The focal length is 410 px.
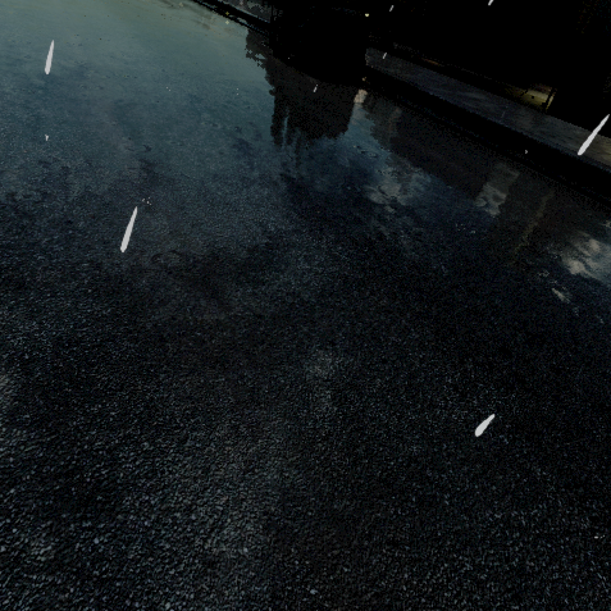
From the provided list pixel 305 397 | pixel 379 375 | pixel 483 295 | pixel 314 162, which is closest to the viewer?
pixel 305 397

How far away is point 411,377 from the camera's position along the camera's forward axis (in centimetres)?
202

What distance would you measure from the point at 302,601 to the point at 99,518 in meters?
0.68

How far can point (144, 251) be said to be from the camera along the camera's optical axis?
99.9 inches

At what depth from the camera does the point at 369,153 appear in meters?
4.96

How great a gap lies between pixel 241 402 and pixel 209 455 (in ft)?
0.89

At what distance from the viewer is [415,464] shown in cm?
162

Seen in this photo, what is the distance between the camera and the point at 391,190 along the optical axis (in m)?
4.08

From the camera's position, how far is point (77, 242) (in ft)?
8.22

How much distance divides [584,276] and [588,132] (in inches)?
243

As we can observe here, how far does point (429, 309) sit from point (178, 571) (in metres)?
1.90

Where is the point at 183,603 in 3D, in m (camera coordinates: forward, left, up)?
(1.16, 0.34, -0.85)

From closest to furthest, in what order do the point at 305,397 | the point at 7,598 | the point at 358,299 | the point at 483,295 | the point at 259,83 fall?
the point at 7,598 < the point at 305,397 < the point at 358,299 < the point at 483,295 < the point at 259,83

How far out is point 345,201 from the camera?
12.0 feet

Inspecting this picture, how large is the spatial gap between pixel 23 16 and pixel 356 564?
10393 mm

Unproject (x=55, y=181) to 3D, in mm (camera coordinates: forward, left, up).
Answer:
(3073, 1758, 876)

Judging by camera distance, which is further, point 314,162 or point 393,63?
point 393,63

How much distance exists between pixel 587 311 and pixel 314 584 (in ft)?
8.73

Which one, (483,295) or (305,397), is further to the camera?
(483,295)

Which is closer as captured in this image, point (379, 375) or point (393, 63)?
point (379, 375)

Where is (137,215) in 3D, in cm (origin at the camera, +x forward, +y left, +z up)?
(287, 112, 60)

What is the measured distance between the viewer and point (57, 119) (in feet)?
13.3

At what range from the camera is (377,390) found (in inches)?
75.3
